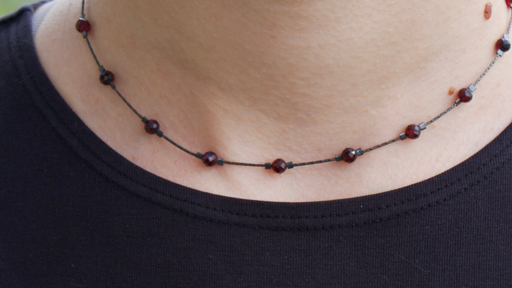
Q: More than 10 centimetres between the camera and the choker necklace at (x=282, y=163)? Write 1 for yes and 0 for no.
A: 1
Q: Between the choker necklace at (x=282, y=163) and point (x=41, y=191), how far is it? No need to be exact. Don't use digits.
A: seven centimetres
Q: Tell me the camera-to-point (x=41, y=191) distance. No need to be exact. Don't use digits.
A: twenty-four centimetres
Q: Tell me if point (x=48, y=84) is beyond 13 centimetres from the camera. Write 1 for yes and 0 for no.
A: 1
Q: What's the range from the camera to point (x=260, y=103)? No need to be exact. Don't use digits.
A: twenty-four centimetres
